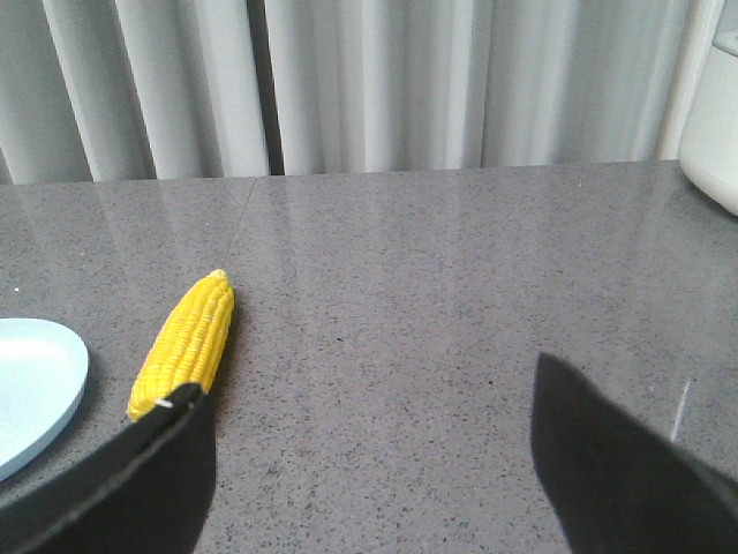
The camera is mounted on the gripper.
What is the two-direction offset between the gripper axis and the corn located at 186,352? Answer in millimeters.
128 mm to the left / 123 mm down
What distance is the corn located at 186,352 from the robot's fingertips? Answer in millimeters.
303 mm
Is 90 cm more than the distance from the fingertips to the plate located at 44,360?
yes
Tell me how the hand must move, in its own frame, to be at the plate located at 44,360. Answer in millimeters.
258 mm to the left / 158 mm down / 295 mm forward
